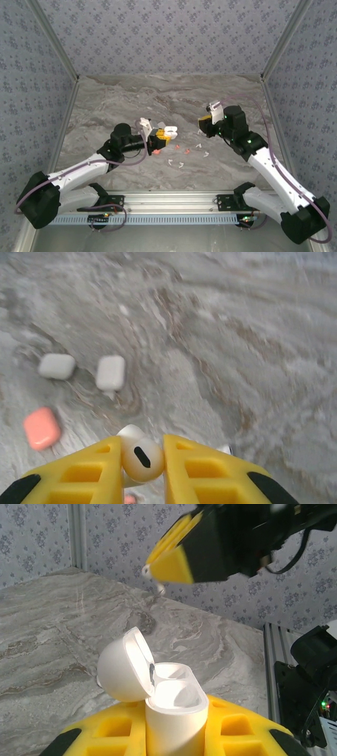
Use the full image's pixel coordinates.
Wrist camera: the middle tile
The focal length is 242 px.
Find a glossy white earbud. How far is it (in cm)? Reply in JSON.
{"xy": [141, 455], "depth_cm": 8.3}
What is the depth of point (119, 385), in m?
0.363
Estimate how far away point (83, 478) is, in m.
0.073
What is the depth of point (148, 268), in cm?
53.6
